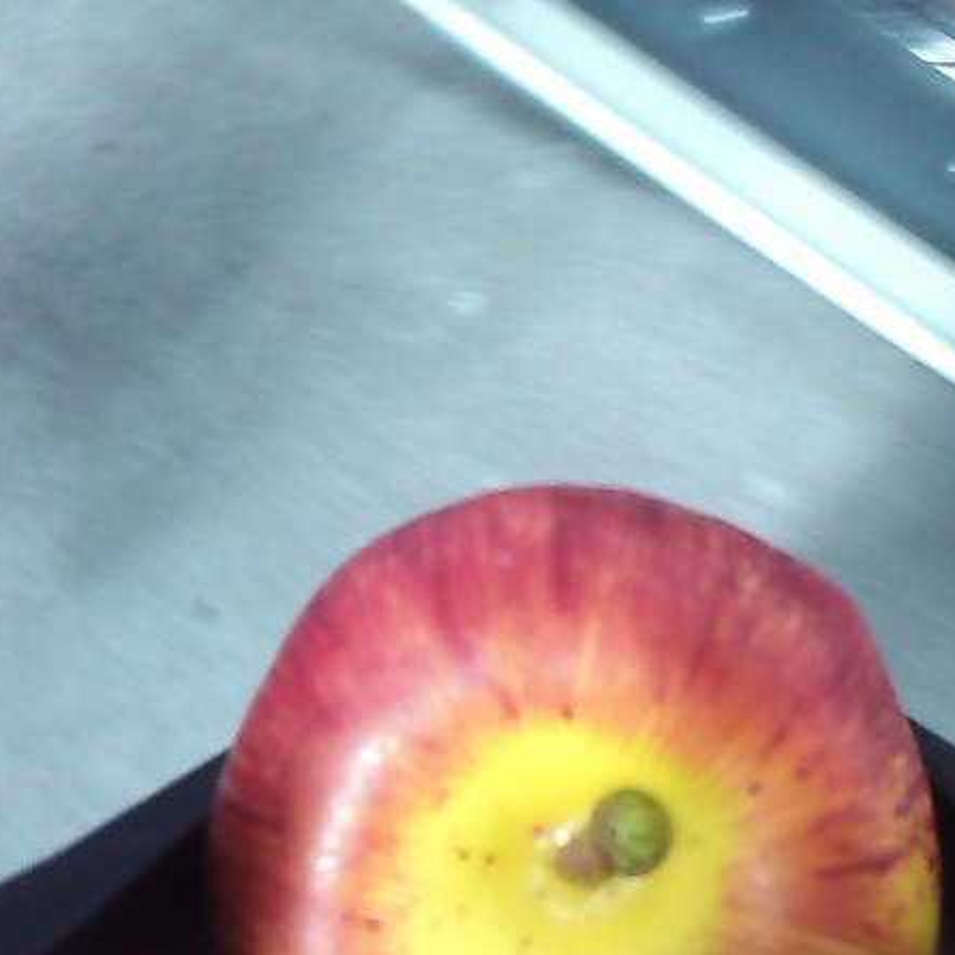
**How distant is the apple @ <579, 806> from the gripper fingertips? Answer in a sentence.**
The apple @ <579, 806> is located 0.046 m from the end effector's fingertips.

